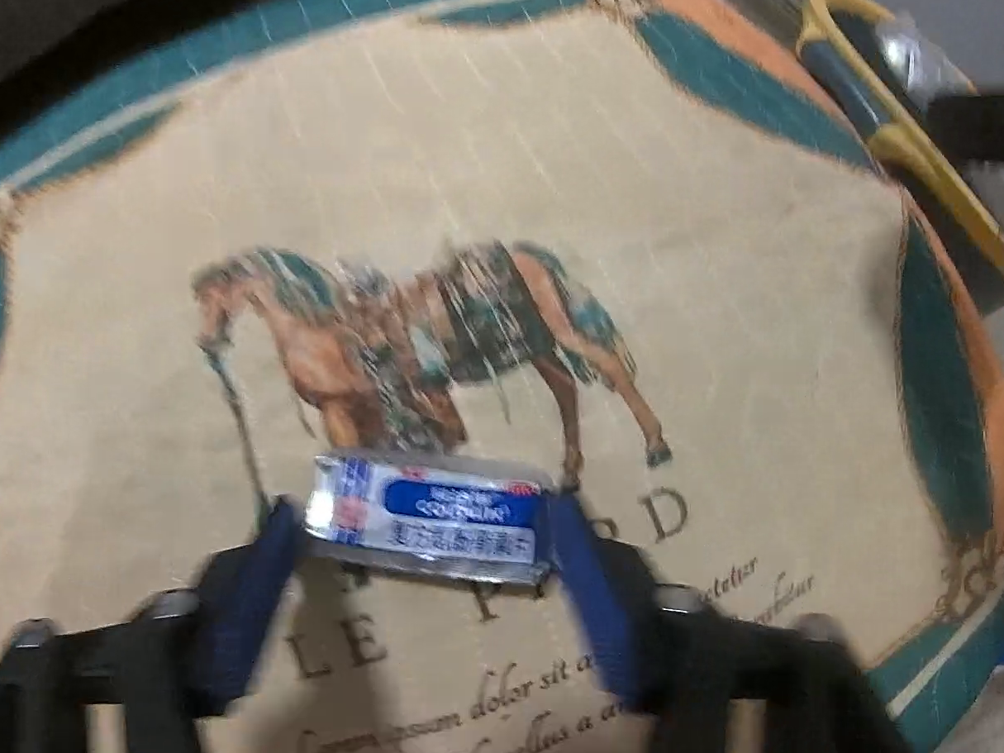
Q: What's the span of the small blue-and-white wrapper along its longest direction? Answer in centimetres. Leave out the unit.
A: 5.4
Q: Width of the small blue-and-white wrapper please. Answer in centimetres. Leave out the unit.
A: 2.9
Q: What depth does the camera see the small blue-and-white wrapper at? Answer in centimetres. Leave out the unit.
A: 11.3
